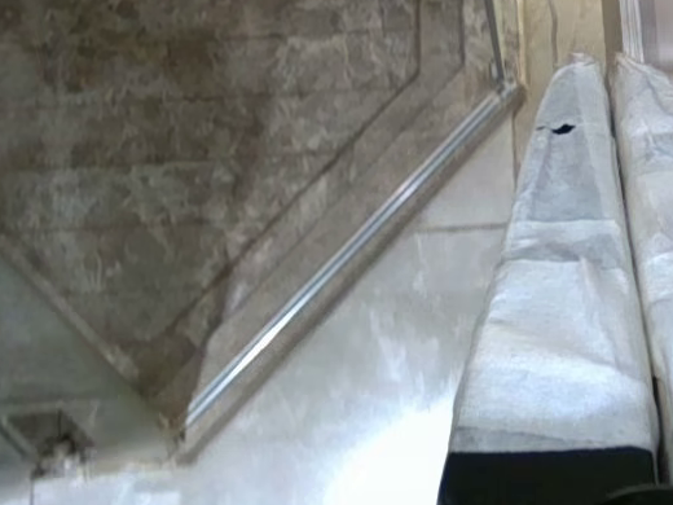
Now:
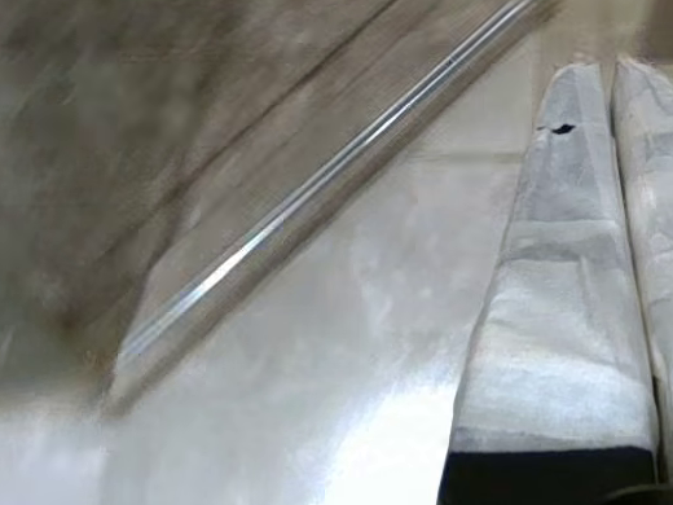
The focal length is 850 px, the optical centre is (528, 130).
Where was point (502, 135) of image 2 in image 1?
[488, 208]
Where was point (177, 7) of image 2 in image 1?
[212, 118]
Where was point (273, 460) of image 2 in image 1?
[319, 490]
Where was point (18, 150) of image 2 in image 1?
[87, 248]
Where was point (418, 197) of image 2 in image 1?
[423, 264]
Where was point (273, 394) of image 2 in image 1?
[315, 436]
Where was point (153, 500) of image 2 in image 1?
out of view
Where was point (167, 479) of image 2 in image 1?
out of view
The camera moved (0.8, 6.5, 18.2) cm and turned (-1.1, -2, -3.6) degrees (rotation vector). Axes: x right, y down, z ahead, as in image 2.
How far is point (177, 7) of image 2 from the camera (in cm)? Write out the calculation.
In image 1: (212, 118)
Lens distortion: small
Corrected for the turn = (212, 118) rotated by (1.1, 2, 3.6) degrees = (247, 83)
Parallax in y = 83 - 7 = 76 px
Pixels from centre = 83 - 130 = -47 px
Depth = (focal length * move down - pixels from centre * move ahead) / parallax = (850 * 6.5 - (-47) * 18.2) / 76 = (5525 - (-855.4)) / 76 = 6380.4 / 76 = 84.0 cm
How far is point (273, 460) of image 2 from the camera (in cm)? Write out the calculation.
In image 1: (319, 490)
Lens distortion: small
Corrected for the turn = (319, 490) rotated by (1.1, 2, 3.6) degrees = (330, 455)
Parallax in x = 330 - 273 = 57 px
Pixels from centre = 330 - 528 = -198 px
Depth = (focal length * move right - pixels from centre * move ahead) / parallax = (850 * 0.8 - (-198) * 18.2) / 57 = (680 - (-3603.6)) / 57 = 4283.6 / 57 = 75.2 cm
